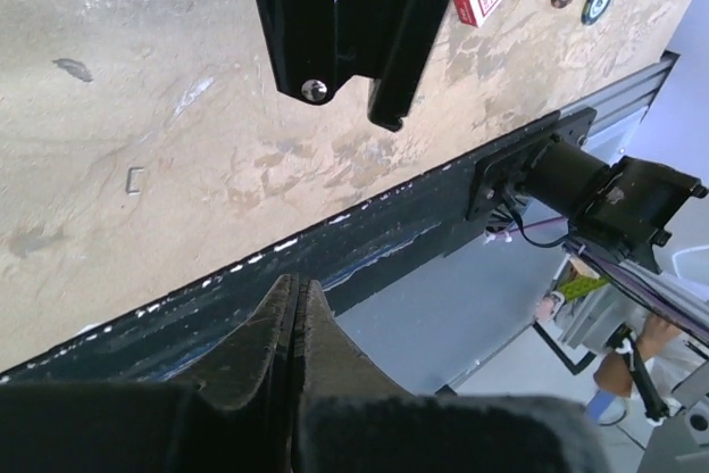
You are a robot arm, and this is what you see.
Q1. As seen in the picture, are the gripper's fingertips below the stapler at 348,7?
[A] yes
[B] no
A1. A

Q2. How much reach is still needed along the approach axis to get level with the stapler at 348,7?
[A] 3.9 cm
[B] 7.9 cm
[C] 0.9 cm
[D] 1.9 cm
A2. D

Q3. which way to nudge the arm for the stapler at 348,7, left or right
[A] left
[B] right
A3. B

